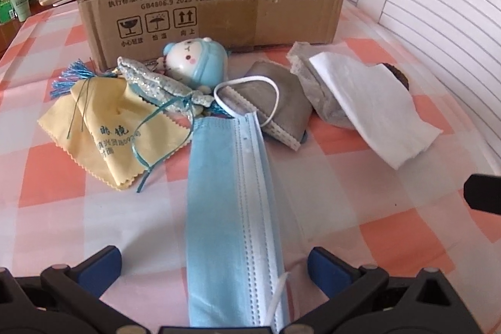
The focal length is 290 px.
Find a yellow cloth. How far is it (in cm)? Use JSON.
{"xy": [104, 139], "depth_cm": 17.8}
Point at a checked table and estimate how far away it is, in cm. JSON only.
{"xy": [27, 223], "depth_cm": 15.9}
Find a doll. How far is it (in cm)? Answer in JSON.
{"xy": [197, 62], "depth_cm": 19.3}
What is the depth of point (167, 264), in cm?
14.9
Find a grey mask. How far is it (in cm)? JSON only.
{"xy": [280, 108], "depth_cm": 19.6}
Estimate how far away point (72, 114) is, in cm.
18.9
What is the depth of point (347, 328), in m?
0.057
